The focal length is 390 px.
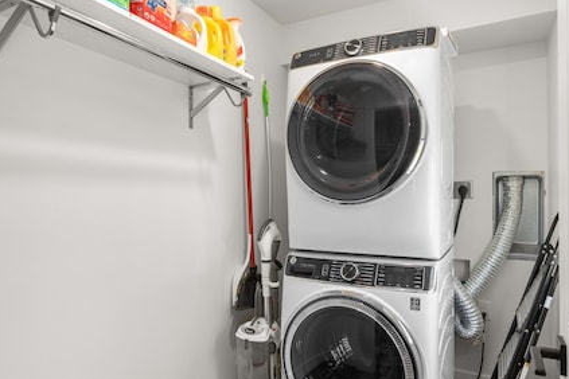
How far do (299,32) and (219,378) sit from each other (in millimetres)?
2295

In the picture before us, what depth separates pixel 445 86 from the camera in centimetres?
190

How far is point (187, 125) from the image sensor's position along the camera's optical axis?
193cm

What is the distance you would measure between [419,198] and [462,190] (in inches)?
41.4

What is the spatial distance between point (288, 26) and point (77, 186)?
6.58 ft

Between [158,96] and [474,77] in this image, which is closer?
[158,96]

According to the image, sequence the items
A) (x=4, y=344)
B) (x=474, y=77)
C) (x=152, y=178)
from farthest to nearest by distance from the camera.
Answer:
(x=474, y=77) > (x=152, y=178) > (x=4, y=344)

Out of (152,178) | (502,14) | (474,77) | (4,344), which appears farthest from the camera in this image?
(474,77)

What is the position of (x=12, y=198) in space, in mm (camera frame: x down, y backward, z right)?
(28, -1222, -857)

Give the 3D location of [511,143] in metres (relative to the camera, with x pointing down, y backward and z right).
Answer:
(-0.29, -2.47, 1.42)

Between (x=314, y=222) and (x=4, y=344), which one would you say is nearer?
(x=4, y=344)

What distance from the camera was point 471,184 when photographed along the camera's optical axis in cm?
258

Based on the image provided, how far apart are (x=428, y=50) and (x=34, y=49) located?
1.51 metres

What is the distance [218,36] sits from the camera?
171cm

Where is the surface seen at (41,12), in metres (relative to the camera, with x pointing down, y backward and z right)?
(-0.55, -1.22, -0.76)

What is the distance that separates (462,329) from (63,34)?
7.76 feet

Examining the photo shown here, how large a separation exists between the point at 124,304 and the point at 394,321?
1118 mm

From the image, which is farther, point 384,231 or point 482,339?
point 482,339

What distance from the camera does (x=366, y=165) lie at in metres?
1.83

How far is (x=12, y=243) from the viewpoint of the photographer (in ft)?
4.00

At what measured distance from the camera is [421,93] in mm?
1695

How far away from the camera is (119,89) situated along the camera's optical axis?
1.58 metres

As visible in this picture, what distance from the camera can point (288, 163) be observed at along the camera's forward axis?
6.53ft
